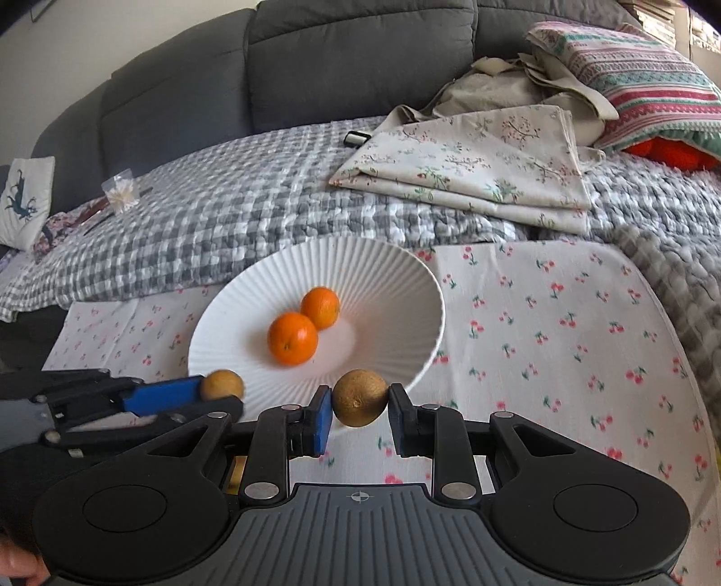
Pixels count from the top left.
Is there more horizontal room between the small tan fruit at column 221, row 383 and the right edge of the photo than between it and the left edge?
yes
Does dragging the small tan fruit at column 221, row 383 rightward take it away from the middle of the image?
no
